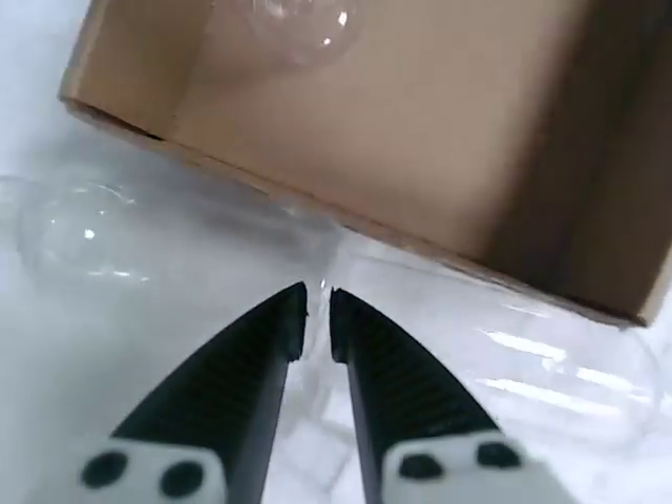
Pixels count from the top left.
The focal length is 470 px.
Q1. Am I right that the spot at (397, 334) is closer to the camera than the loose bottle seen at (504, 348), or not? Answer yes or no.
A1. Yes

Q2. I wonder if the spot at (427, 125) is further away from the camera than the spot at (455, 448). Answer yes or no.
A2. Yes

Q3. Need the closer of the spot at (326, 371) and the spot at (123, 19) to the camera.
A3. The spot at (123, 19)

Q4. How far is the spot at (123, 19) away from the loose bottle seen at (504, 348)? Report lengths in millimetres.
A4. 156 mm

